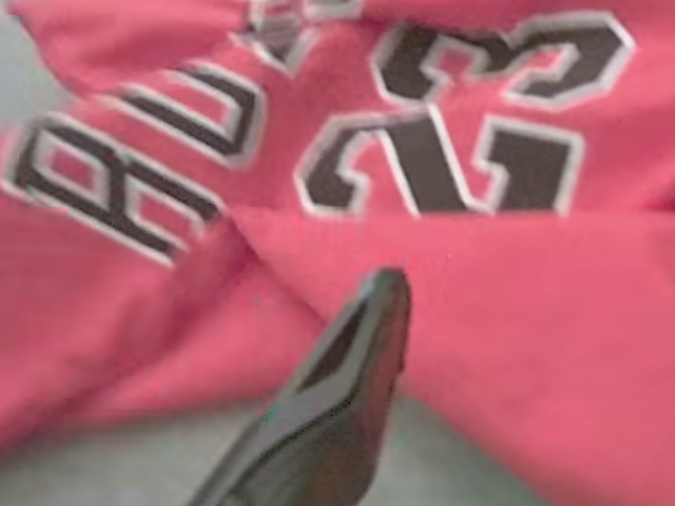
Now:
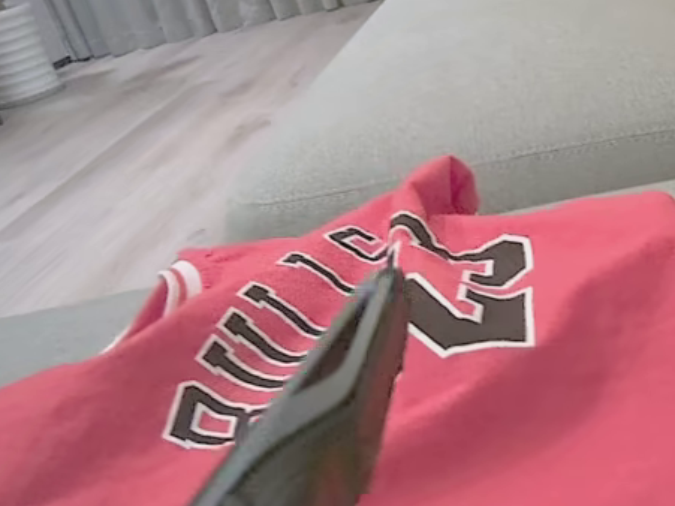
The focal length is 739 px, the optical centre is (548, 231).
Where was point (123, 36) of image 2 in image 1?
out of view
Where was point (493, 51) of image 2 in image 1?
out of view
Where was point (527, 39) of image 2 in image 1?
out of view
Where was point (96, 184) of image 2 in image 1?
out of view
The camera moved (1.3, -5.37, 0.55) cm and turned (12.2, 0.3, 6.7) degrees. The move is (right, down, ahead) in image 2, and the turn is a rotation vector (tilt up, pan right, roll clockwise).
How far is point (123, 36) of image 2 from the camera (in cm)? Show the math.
In image 1: out of view, so can't triangulate
Depth ≈ 354.5 cm
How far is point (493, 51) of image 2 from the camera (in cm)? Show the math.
In image 1: out of view, so can't triangulate
Depth ≈ 75.3 cm
